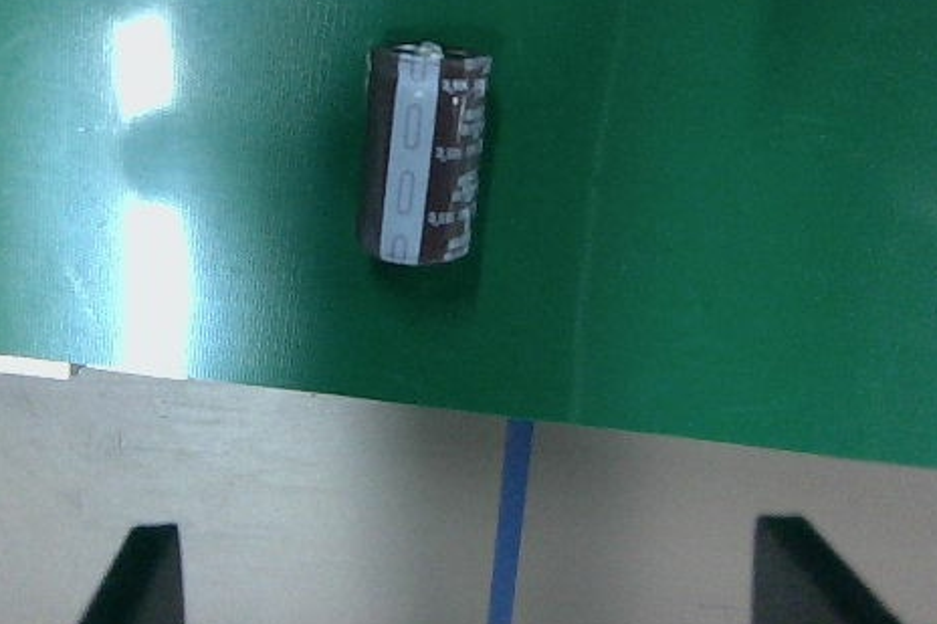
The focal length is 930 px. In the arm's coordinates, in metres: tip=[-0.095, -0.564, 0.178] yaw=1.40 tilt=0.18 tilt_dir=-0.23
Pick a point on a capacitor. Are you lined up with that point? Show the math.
Capacitor: at (429, 89)
Where the gripper would land: (435, 305)
Offset right in the picture: about -0.002 m
Offset up in the picture: about 0.063 m
Picture right, in the arm's axes = (cos(yaw), sin(yaw)) = (cos(1.40), sin(1.40)) = (0.170, 0.985)
Picture up, in the arm's axes = (-sin(yaw), cos(yaw)) = (-0.985, 0.170)
Move = offset right * picture right + offset up * picture up = -0.002 * (0.170, 0.985) + 0.063 * (-0.985, 0.170) = (-0.062, 0.009) m
Target = tip + move = (-0.095, -0.564) + (-0.062, 0.009) = (-0.157, -0.555) m
Distance to move = sqrt((-0.062)^2 + 0.009^2) = 0.063 m
Lined up (within 0.02 m)? 0.063 >= 0.02, so no
